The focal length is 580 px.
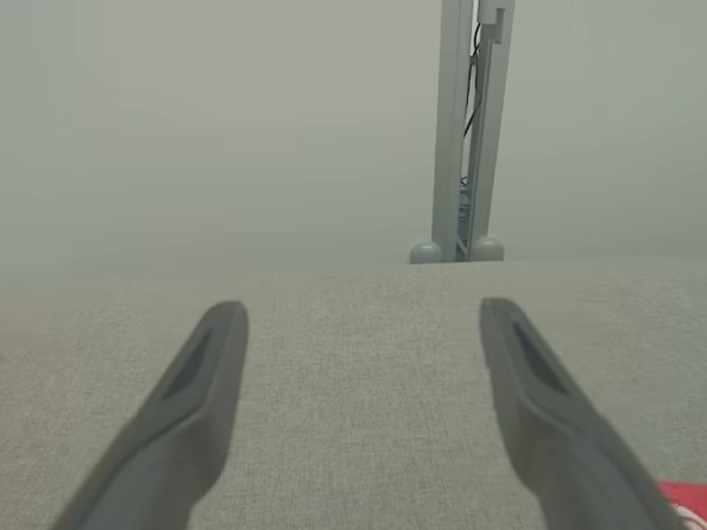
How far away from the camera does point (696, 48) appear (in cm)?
60.0

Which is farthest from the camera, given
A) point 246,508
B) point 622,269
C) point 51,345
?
point 622,269

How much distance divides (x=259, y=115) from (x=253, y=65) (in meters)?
0.052

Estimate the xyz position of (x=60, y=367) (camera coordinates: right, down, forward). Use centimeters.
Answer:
(-16.1, 5.7, 32.4)

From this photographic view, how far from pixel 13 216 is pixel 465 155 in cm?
53.3

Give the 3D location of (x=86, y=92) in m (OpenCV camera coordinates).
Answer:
(-0.280, -0.182, 0.624)

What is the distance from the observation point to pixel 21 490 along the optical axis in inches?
9.70

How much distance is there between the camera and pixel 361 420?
27.1 centimetres

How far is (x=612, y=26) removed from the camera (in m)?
0.593

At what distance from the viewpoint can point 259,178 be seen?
67.1 centimetres

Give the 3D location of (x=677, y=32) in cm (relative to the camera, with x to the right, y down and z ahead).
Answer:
(33.8, -24.2, 59.2)

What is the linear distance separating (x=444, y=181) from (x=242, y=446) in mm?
480

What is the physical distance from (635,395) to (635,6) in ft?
1.551

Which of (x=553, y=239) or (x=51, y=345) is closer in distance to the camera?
(x=51, y=345)

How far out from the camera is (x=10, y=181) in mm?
674

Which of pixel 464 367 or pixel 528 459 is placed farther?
pixel 464 367

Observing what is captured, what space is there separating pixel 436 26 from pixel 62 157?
0.430 meters

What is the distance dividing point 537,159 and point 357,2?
266 millimetres

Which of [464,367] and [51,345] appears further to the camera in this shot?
[51,345]

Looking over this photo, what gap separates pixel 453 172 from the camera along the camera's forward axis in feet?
2.209

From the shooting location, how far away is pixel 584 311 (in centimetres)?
35.0

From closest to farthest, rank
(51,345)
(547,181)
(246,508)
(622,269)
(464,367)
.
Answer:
(246,508), (464,367), (51,345), (622,269), (547,181)

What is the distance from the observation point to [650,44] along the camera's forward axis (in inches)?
23.60
